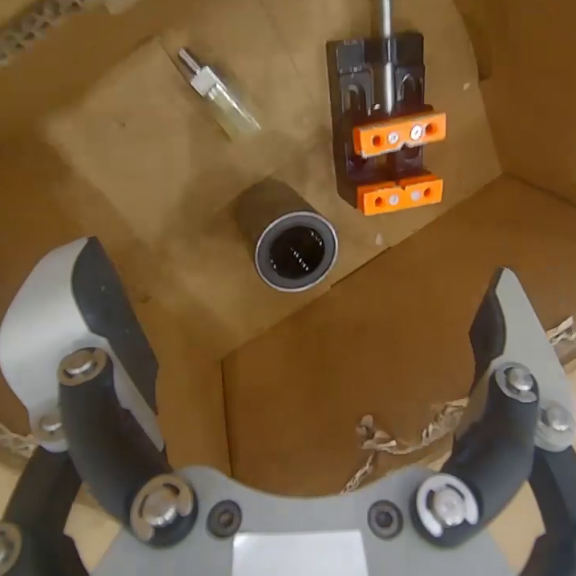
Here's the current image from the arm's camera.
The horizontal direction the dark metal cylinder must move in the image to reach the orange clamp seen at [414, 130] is right.
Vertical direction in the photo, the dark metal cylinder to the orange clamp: up.
